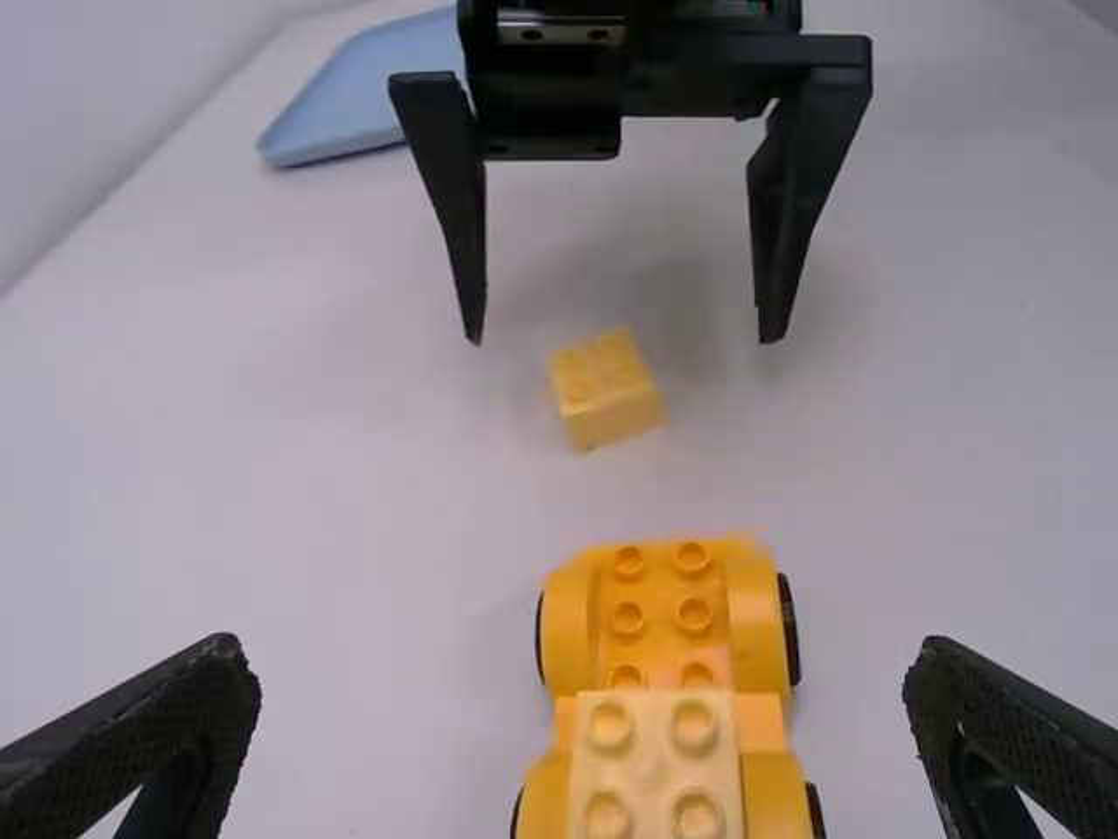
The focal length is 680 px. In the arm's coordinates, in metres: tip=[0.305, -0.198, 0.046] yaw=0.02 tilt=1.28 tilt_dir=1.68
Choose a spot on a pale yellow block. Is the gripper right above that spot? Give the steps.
Pale yellow block: pixel (655, 768)
Going straight down, the gripper lands at: (647, 785)
Error right in the image ≈ 0.002 m
Error up in the image ≈ 0.003 m
Image right, in the arm's axes = (cos(yaw), sin(yaw)) = (cos(0.02), sin(0.02)) = (1.000, 0.020)
Image up, in the arm's axes = (-sin(yaw), cos(yaw)) = (-0.020, 1.000)
Move = error right × image right + error up × image up = 0.002 × (1.000, 0.020) + 0.003 × (-0.020, 1.000) = (0.002, 0.003) m
Goal = tip + move = (0.305, -0.198) + (0.002, 0.003) = (0.307, -0.195) m
Length of the move = √(0.002² + 0.003²) = 0.004 m
Lined up (within 0.02 m)? 0.004 < 0.02, so yes
